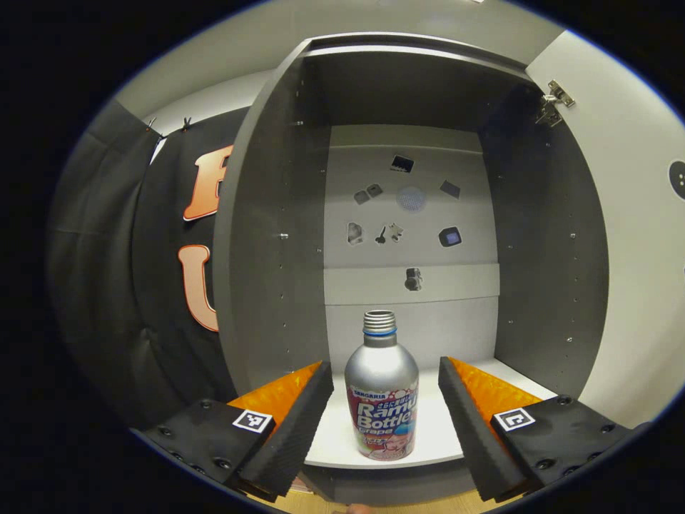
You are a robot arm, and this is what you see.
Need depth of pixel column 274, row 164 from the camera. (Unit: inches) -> Pixel column 274, row 164 appears at a camera distance of 8.1 inches.
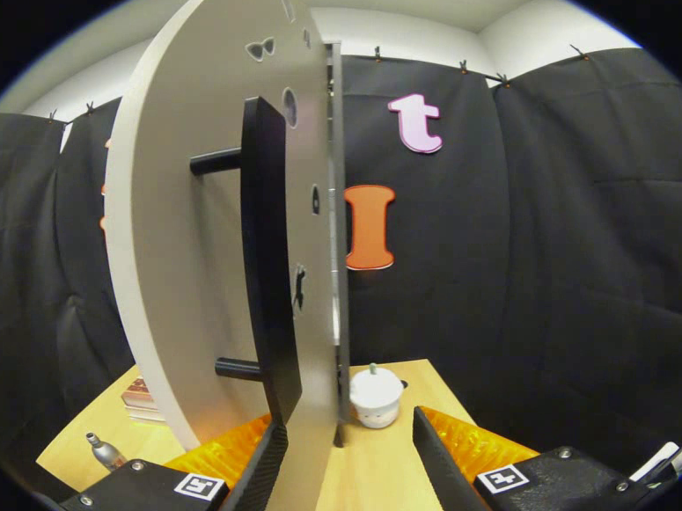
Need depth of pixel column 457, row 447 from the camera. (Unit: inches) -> Pixel column 457, row 447 appears at a camera distance of 3.1 inches.
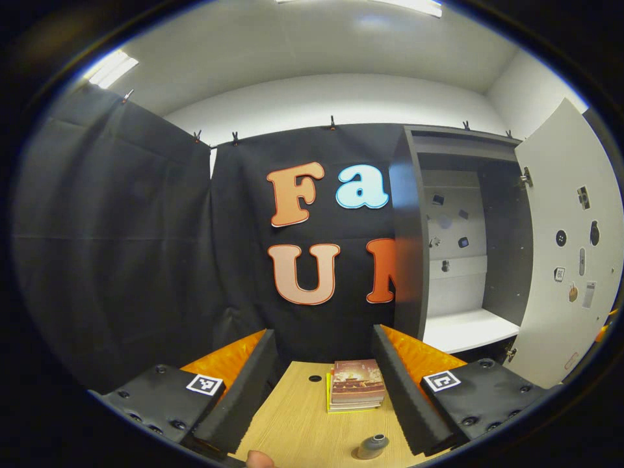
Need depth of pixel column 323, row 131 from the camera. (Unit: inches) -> Pixel column 323, row 131 appears at a camera distance of 37.6 inches.
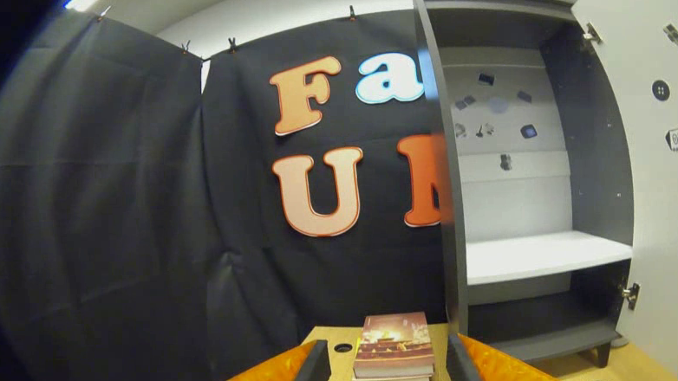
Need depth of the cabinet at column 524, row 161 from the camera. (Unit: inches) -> The cabinet at column 524, row 161 appears at a camera distance of 23.4 inches.
